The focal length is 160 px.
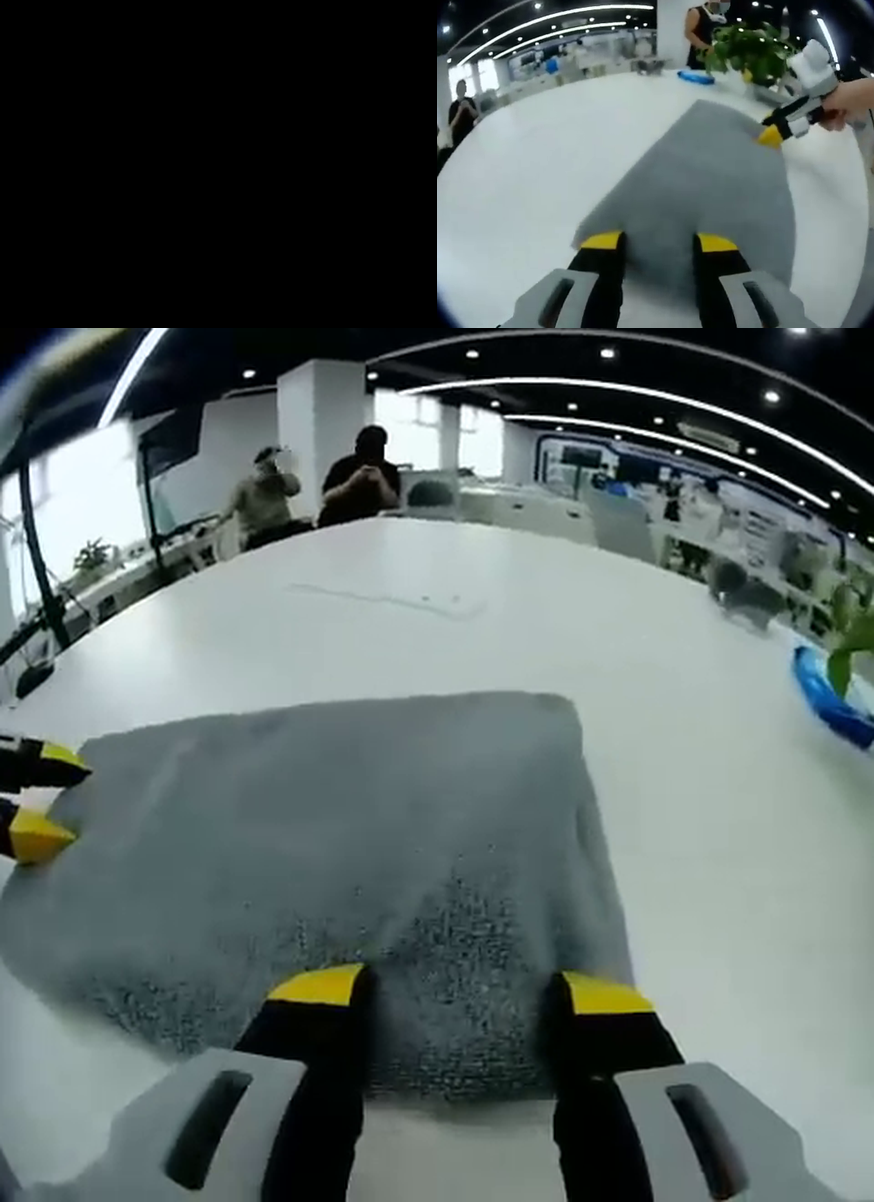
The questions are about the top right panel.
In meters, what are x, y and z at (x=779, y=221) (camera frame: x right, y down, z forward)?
(0.123, 0.056, 0.121)

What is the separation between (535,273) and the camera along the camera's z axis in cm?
9.0

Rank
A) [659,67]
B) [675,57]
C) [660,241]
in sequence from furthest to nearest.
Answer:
[675,57], [659,67], [660,241]

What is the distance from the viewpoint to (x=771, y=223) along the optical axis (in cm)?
12.0

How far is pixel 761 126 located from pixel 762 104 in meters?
0.288

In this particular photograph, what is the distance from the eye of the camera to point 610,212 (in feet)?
0.446

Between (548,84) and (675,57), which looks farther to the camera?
(675,57)

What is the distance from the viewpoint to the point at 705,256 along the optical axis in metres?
0.079

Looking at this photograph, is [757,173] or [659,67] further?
[659,67]

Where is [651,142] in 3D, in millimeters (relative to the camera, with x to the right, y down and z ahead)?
(-6, -32, 244)

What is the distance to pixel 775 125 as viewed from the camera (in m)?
0.201

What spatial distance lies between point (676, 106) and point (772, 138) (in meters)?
0.233

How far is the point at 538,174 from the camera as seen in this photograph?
0.189 m

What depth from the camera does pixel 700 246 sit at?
92 millimetres

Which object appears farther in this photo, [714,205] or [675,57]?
[675,57]

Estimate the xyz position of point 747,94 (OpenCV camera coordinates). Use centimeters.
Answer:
(36.0, -27.6, 53.7)

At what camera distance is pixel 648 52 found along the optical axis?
2606mm

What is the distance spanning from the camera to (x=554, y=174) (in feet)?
0.624

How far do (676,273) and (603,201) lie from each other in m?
0.090

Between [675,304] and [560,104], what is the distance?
22.73 inches

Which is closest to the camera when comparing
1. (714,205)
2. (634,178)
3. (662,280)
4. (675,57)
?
(662,280)

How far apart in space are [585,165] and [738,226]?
0.626 feet

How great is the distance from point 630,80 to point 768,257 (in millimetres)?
771
